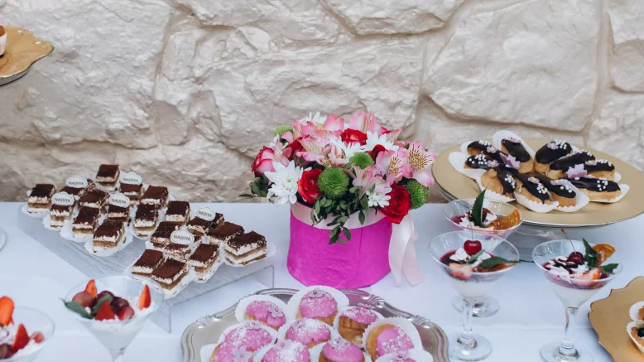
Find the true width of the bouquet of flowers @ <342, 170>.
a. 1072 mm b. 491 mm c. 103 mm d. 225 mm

d

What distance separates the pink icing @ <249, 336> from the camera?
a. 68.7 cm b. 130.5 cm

b

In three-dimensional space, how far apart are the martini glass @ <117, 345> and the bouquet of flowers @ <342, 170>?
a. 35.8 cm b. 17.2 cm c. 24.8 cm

a

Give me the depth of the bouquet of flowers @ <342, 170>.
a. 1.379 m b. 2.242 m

a

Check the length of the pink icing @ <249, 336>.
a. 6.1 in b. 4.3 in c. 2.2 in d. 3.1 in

c

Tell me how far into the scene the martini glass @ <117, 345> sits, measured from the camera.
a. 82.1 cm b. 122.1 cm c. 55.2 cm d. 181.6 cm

b

